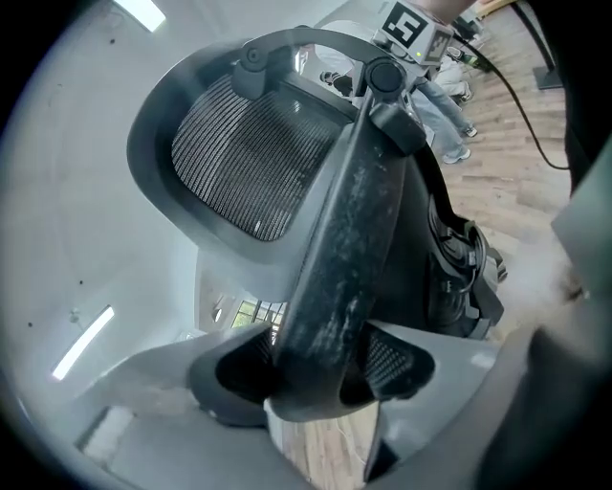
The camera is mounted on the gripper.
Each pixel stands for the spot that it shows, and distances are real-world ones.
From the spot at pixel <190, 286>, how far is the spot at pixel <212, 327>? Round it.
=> 3.4 meters
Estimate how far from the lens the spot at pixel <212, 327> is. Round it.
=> 4.3 meters
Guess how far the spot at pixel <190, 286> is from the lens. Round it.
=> 2.1 meters
